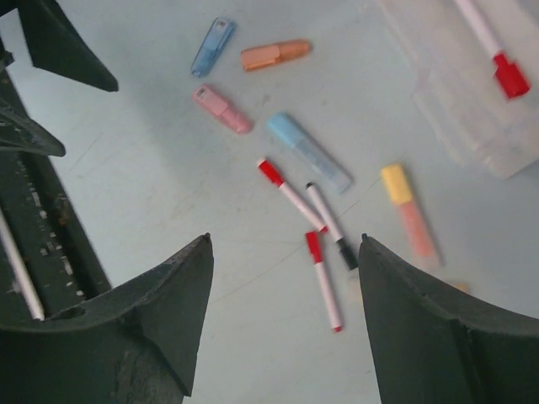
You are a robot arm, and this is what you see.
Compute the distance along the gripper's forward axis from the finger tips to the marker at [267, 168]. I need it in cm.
20.3 cm

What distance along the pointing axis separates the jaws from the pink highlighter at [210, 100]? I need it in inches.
11.3 in

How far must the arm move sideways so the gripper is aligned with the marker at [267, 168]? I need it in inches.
0.9 in to the left

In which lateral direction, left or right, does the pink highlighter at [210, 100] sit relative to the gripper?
Left

